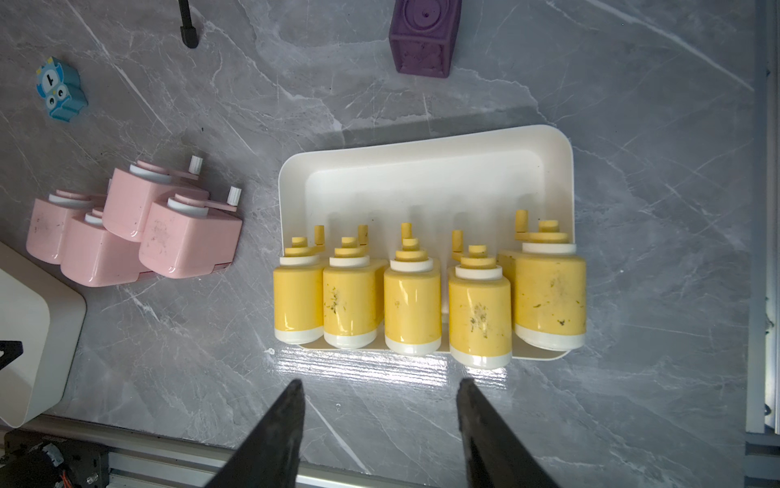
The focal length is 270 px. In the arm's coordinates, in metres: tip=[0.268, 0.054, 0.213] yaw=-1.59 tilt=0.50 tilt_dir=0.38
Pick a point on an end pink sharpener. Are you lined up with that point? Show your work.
End pink sharpener: pixel (191, 234)
Spot straight below the gripper: (415, 309)
Error right in the image ~ -0.220 m
Error up in the image ~ 0.053 m
Image right, in the arm's axes = (cos(yaw), sin(yaw)) = (cos(-1.59), sin(-1.59)) = (-0.019, -1.000)
Image up, in the arm's axes = (-sin(yaw), cos(yaw)) = (1.000, -0.019)
Move = error right * image right + error up * image up = -0.220 * (-0.019, -1.000) + 0.053 * (1.000, -0.019) = (0.057, 0.219) m
New position = tip + move = (0.268, 0.054) + (0.057, 0.219) = (0.325, 0.273) m
Length of the move = sqrt(0.057**2 + 0.219**2) = 0.226 m
Lined up (within 0.02 m)? 0.226 >= 0.02, so no
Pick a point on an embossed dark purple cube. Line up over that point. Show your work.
Embossed dark purple cube: pixel (423, 26)
Spot straight below the gripper: (415, 309)
Error right in the image ~ 0.004 m
Error up in the image ~ 0.221 m
Image right, in the arm's axes = (cos(yaw), sin(yaw)) = (cos(-1.59), sin(-1.59)) = (-0.019, -1.000)
Image up, in the arm's axes = (-sin(yaw), cos(yaw)) = (1.000, -0.019)
Move = error right * image right + error up * image up = 0.004 * (-0.019, -1.000) + 0.221 * (1.000, -0.019) = (0.221, -0.008) m
New position = tip + move = (0.268, 0.054) + (0.221, -0.008) = (0.489, 0.046) m
Length of the move = sqrt(0.221**2 + (-0.008)**2) = 0.221 m
Lined up to begin with (within 0.02 m)? 0.221 >= 0.02, so no
